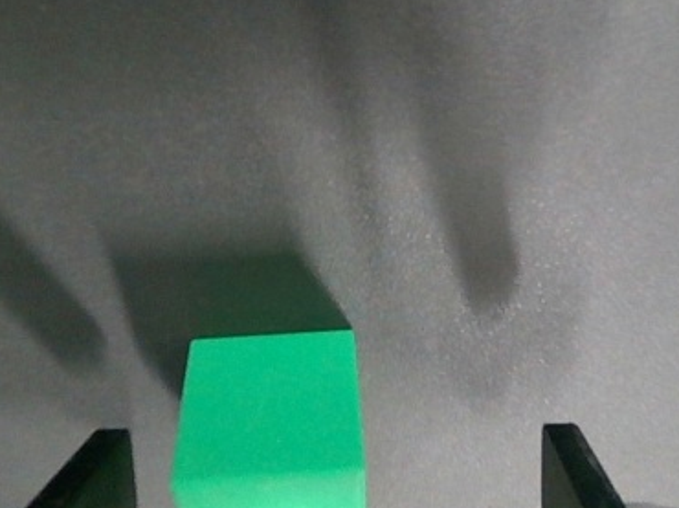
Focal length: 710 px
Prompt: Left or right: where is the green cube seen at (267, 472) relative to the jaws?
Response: Left.

